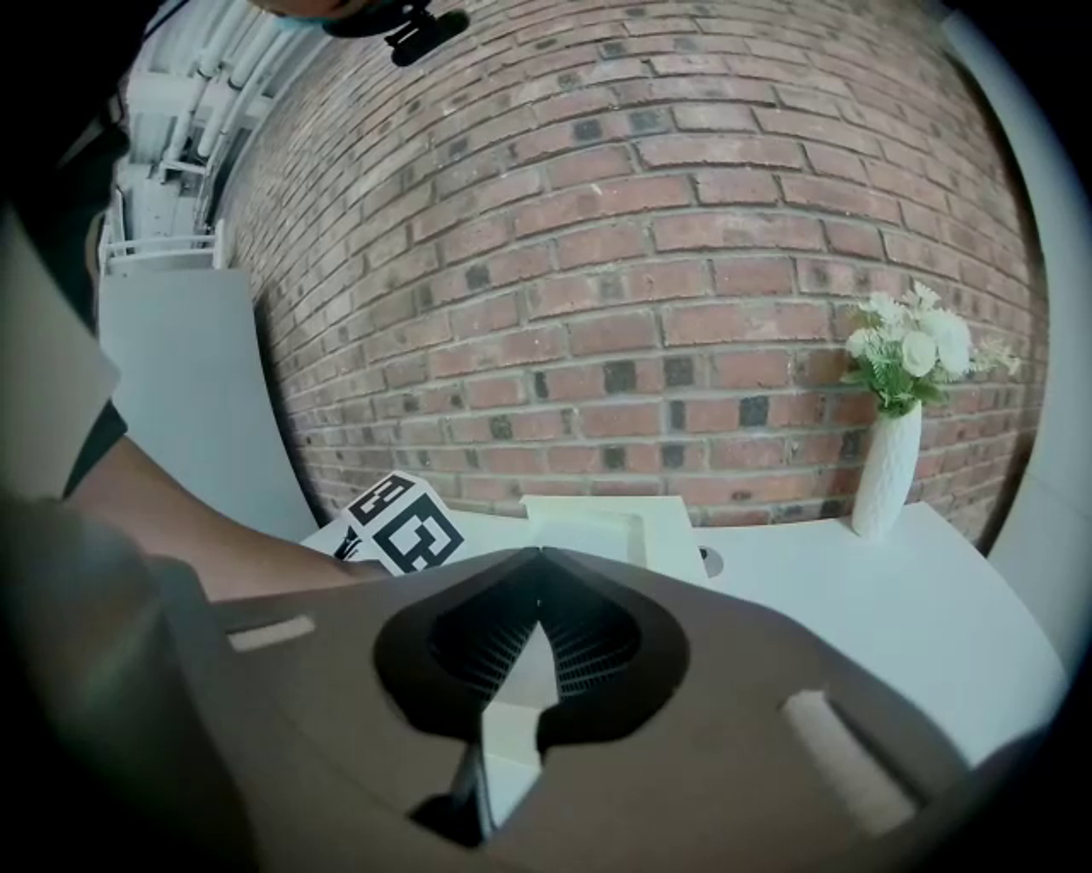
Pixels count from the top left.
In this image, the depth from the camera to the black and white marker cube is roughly 17 cm.
